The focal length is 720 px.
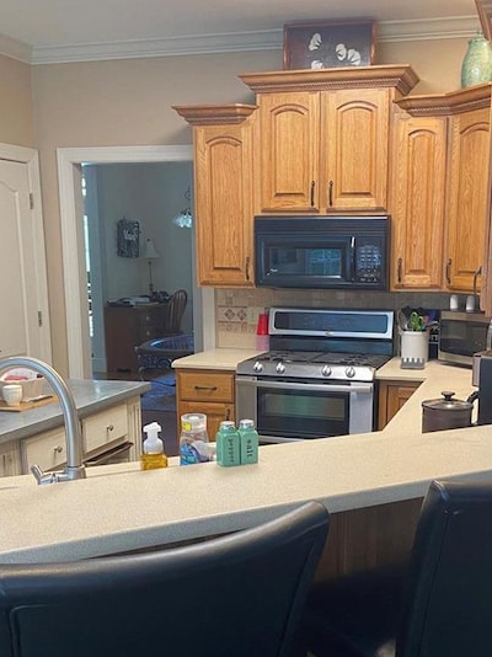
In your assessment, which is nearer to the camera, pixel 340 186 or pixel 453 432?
pixel 453 432

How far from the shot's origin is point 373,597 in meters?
1.46

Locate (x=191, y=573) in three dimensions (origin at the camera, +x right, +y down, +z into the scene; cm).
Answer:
(-7, 30, 88)

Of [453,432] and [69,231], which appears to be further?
[69,231]

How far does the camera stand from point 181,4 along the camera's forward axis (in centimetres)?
390

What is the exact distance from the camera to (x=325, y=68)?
4031 millimetres

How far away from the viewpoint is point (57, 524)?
1187 mm

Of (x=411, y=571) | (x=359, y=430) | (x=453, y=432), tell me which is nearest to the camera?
(x=411, y=571)

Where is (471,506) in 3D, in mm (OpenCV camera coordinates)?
(352, 277, 1089)

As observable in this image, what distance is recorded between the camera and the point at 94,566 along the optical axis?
0.84 m

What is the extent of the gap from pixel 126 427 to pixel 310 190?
5.52 ft

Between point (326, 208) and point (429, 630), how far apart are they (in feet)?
10.1

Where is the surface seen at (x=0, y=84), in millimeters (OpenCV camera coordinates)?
(-1483, -1475, 4690)

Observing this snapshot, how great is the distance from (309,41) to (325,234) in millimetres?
1073

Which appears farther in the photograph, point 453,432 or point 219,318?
point 219,318

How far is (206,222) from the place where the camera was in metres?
4.25

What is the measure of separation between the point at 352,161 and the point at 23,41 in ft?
7.29

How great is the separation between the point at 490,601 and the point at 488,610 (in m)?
0.02

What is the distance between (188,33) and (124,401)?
93.4 inches

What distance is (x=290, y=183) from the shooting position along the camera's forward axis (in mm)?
4063

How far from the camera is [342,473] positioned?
1.46m

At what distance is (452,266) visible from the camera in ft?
12.5

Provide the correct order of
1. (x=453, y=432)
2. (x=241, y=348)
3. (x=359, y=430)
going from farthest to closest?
(x=241, y=348), (x=359, y=430), (x=453, y=432)
